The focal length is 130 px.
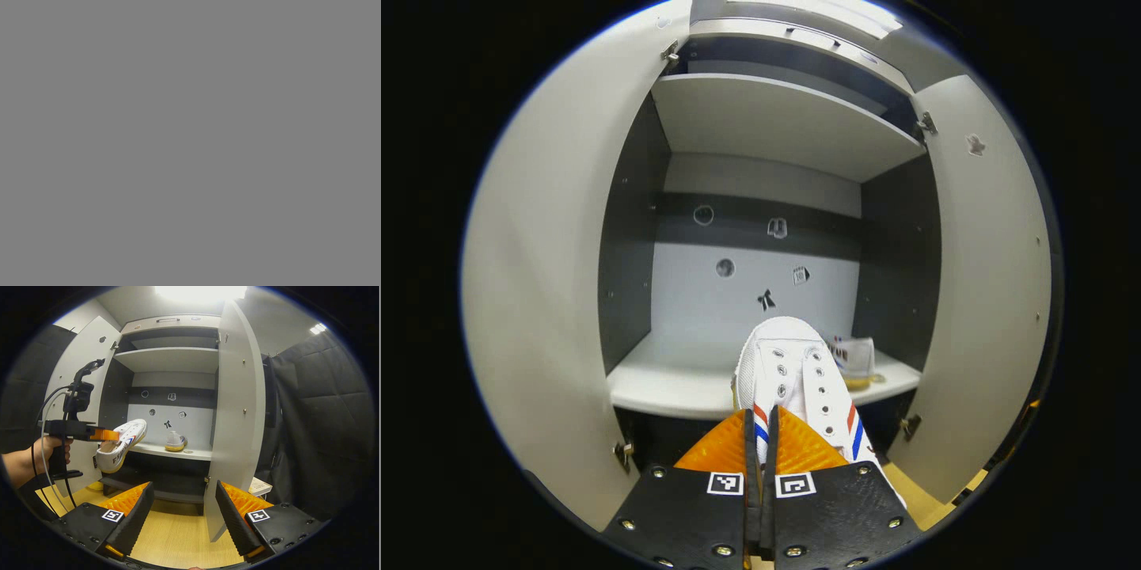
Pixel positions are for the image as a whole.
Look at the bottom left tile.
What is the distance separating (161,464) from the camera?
2.151ft

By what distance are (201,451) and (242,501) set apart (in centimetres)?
36.6

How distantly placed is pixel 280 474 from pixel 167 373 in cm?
121.0

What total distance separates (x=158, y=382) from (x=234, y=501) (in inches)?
27.84

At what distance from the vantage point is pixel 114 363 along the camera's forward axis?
0.45 meters

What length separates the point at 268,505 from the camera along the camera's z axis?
0.241 feet

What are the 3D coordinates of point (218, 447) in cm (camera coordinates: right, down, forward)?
(7.5, 5.7, 32.3)

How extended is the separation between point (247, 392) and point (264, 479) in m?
1.11

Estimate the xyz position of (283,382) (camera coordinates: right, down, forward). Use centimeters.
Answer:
(82.7, -46.0, 81.2)

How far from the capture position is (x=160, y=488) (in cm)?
45.6

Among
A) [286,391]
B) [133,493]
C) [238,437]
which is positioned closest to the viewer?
[133,493]

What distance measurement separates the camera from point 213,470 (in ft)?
1.08

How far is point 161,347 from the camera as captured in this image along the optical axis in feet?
1.37

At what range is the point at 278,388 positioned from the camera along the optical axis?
89.1cm

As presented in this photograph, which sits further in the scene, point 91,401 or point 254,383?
point 91,401

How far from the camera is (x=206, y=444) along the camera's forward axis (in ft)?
1.98

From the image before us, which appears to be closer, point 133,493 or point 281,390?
point 133,493
